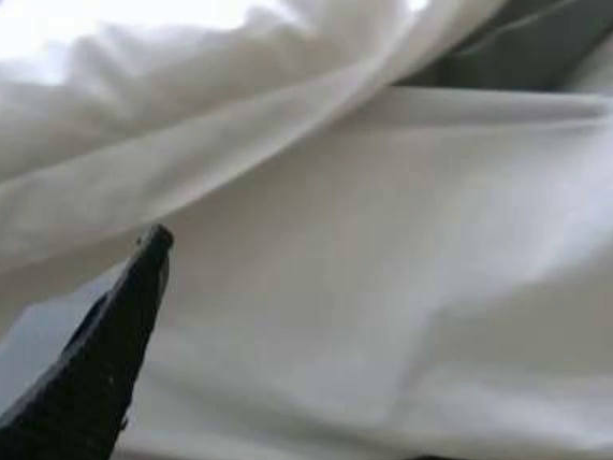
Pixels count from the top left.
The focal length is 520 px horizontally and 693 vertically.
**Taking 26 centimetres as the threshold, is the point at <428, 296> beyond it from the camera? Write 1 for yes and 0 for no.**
1

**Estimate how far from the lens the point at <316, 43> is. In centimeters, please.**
Roughly 38.1 centimetres

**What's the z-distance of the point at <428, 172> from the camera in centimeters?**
Roughly 41.9 centimetres

